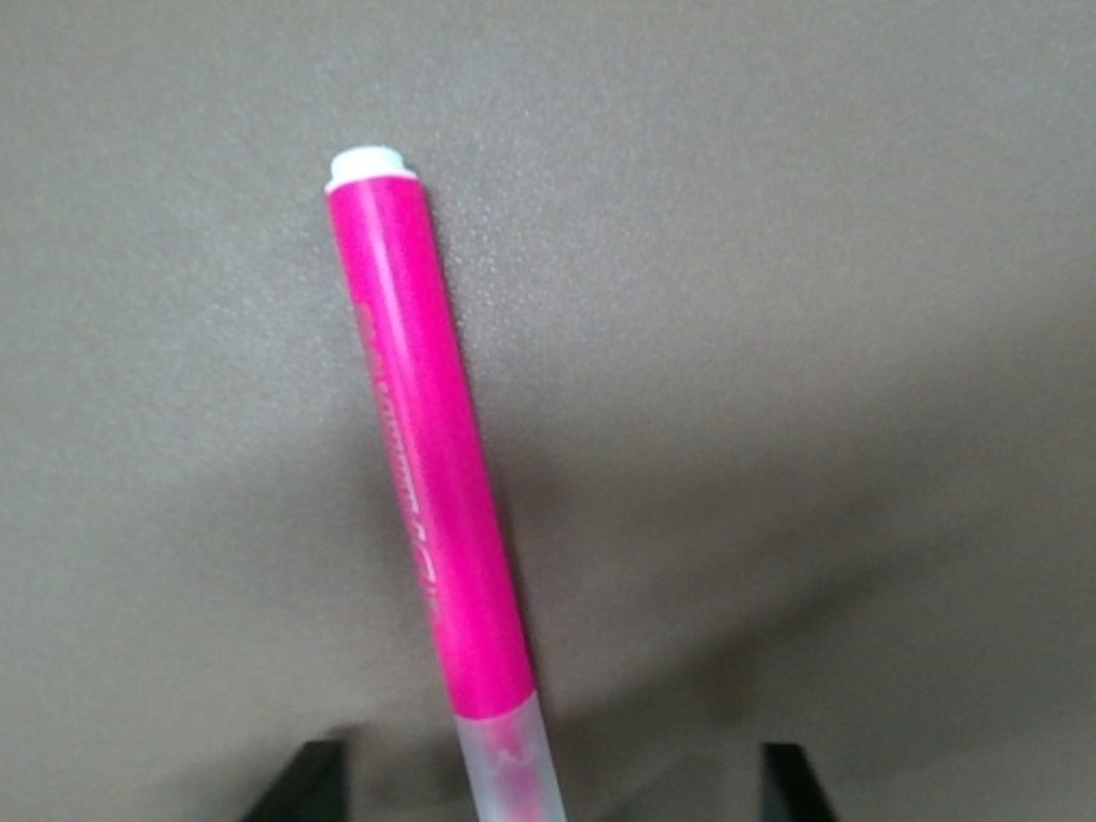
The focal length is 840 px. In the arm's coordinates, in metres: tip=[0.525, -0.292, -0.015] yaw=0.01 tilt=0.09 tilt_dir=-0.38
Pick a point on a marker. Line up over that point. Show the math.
Marker: pixel (376, 201)
Where the gripper would land: (554, 774)
Gap right in the picture ≈ -0.025 m
Gap up in the picture ≈ 0.105 m
Picture right, in the arm's axes = (cos(yaw), sin(yaw)) = (cos(0.01), sin(0.01)) = (1.000, 0.010)
Picture up, in the arm's axes = (-sin(yaw), cos(yaw)) = (-0.010, 1.000)
Move = gap right × picture right + gap up × picture up = -0.025 × (1.000, 0.010) + 0.105 × (-0.010, 1.000) = (-0.026, 0.105) m
Target = tip + move = (0.525, -0.292) + (-0.026, 0.105) = (0.499, -0.187) m
Distance to move = √((-0.026)² + 0.105²) = 0.108 m
Lined up before moving (within 0.02 m)? 0.108 ≥ 0.02, so no
